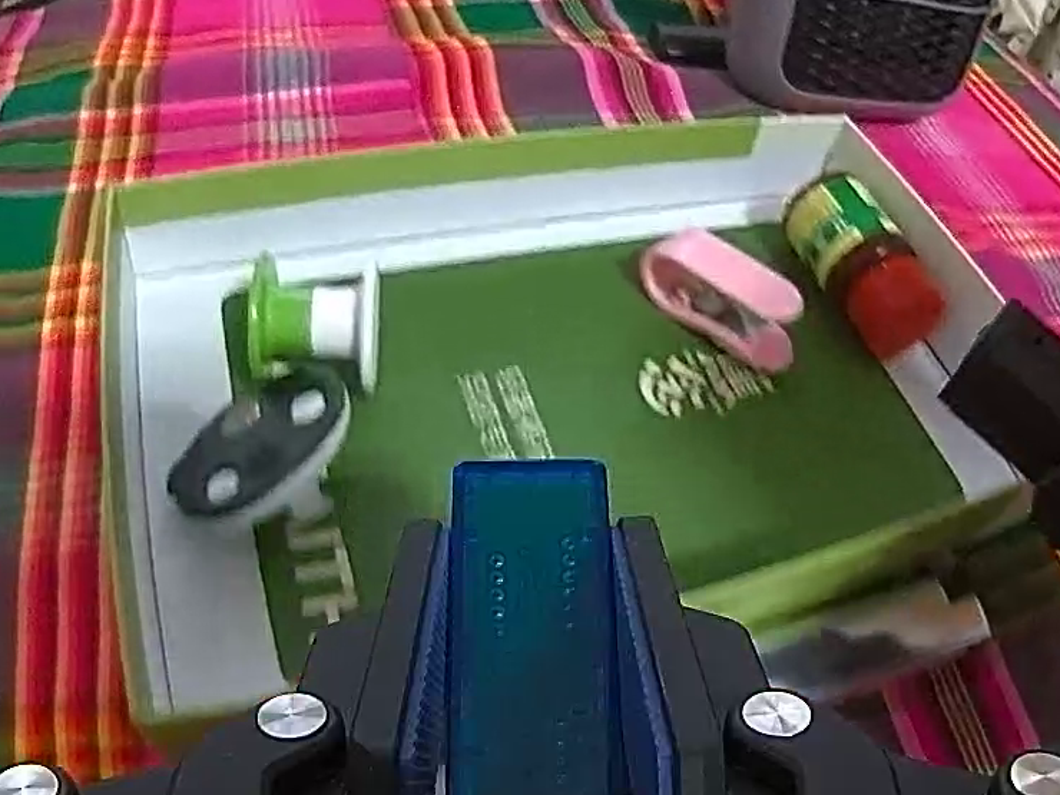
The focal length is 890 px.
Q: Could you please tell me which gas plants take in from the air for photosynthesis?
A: Carbon dioxide
Q: between the red-capped jar located at (861, 255) and the translucent blue rectangular case located at (532, 635) which is further from camera
Tell me briefly.
A: It would be the red-capped jar.
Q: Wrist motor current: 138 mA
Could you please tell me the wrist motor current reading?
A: 138 mA
Q: wondering how long the pink stapler located at (718, 298) is
I need it in cm. Tell me briefly.
A: I'd guess 4.9 centimetres.
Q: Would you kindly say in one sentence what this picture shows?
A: The picture shows a gripper holding a blue object over an open box containing several small items.
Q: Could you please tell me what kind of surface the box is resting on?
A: It is resting on a colourful striped cloth.
Q: Does the pink stapler located at (718, 298) fit in 1 centimetre of space side to side? (Y/N)
A: N
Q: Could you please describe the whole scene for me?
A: A gripper with black and blue fingers holds a translucent blue rectangular object above a shallow green and white box. Inside the box are a pink stapler-like item, a jar with a red cap, a green and white object, and a dark and white oval-faced object. The box rests on a brightly striped cloth, with part of a grey and black device visible behind it.
